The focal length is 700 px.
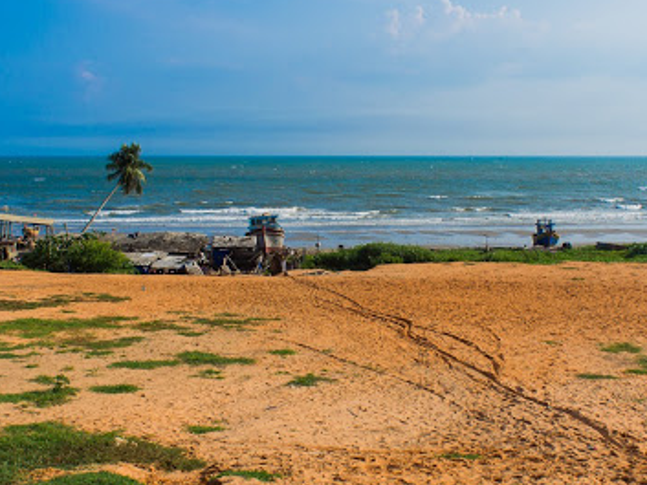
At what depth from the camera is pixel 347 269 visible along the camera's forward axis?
29.1 m

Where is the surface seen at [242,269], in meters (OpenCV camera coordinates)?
(-3.33, 1.17, 29.26)

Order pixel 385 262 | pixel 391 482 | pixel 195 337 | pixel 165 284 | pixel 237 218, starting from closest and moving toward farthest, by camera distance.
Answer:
pixel 391 482
pixel 195 337
pixel 165 284
pixel 385 262
pixel 237 218

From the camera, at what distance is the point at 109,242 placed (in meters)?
29.1

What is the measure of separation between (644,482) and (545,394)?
3.62 metres

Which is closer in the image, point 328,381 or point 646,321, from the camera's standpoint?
point 328,381

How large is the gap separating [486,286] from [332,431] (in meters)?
13.7

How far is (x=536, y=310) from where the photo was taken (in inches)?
702

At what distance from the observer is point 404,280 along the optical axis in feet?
76.4

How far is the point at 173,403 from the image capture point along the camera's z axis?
10.1 meters

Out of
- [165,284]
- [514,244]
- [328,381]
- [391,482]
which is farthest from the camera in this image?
[514,244]

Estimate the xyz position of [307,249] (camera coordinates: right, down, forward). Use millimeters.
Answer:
(-836, 409, 36456)

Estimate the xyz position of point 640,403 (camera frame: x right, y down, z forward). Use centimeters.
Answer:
(467, 238, 1009)

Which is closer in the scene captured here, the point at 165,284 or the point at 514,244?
the point at 165,284

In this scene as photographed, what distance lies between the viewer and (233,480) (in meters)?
7.06

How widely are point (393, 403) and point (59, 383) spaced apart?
5036 millimetres

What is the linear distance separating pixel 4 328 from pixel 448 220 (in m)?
46.4

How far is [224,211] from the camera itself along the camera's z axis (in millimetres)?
64302

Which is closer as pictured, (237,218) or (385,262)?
(385,262)

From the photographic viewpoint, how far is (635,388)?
1085 cm

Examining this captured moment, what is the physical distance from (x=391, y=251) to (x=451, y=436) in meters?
21.1

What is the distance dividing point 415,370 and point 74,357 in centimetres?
612

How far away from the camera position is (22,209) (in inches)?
2563
